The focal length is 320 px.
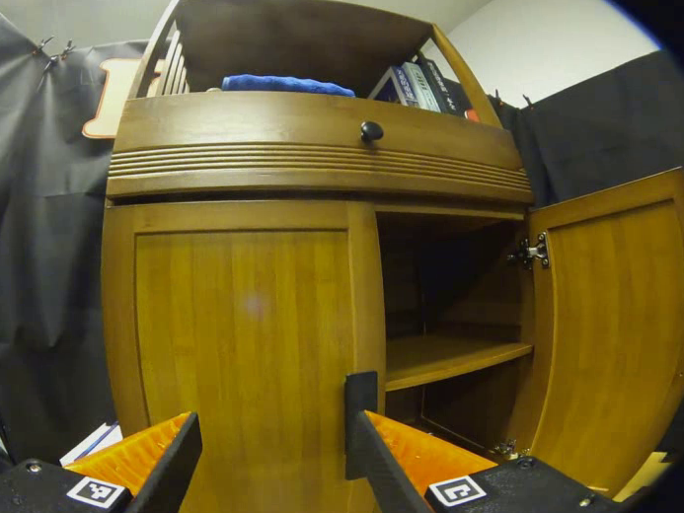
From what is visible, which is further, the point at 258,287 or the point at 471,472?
the point at 258,287

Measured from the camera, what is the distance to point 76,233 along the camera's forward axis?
498mm

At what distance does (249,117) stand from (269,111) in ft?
0.084

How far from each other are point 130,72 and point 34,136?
0.328m

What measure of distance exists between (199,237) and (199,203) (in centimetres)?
3.7

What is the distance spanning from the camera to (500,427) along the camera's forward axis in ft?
1.457

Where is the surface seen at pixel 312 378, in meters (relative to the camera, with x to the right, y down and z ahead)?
(-0.025, 0.132, 0.280)

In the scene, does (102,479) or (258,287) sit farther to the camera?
(258,287)

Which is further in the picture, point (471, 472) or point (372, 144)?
point (372, 144)

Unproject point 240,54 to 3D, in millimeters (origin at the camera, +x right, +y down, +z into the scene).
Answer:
(-203, -544, 570)

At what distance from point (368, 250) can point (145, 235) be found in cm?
21.6

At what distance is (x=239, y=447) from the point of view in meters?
0.244

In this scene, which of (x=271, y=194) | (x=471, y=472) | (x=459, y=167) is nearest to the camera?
(x=471, y=472)

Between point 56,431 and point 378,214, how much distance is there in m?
0.800

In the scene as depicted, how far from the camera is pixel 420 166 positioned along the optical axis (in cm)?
35.1

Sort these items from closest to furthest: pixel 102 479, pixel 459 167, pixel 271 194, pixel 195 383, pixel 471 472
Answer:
pixel 102 479, pixel 471 472, pixel 195 383, pixel 271 194, pixel 459 167

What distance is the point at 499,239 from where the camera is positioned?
483mm

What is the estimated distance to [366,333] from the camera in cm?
30.2

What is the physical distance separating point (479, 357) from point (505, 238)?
217mm

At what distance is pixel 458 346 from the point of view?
1.560 feet

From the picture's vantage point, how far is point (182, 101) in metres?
0.282

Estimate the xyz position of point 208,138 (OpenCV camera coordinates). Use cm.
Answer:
(-12.9, -13.9, 28.0)

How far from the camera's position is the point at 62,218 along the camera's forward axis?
48.2 centimetres
